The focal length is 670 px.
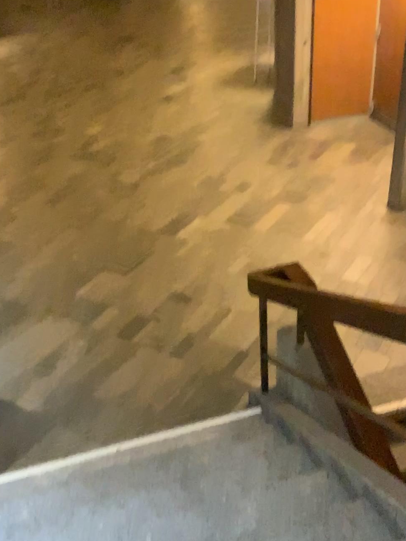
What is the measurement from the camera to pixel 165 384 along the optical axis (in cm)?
448

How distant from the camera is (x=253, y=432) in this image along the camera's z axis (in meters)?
3.77

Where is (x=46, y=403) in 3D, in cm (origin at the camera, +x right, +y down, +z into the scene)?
(-105, 89, 441)

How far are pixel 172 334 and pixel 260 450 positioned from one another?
1.65 m

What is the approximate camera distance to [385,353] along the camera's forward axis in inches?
187

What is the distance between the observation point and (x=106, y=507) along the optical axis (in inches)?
123

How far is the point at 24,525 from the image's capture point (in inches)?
120

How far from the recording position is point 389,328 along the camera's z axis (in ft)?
7.76

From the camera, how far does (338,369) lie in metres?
3.22

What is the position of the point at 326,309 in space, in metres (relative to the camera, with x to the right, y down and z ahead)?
(0.50, 0.16, 2.73)

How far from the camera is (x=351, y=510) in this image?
2694 millimetres

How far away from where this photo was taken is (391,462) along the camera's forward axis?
3.28 metres

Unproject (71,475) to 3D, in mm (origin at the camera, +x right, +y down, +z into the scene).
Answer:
(-717, 1124, 3586)
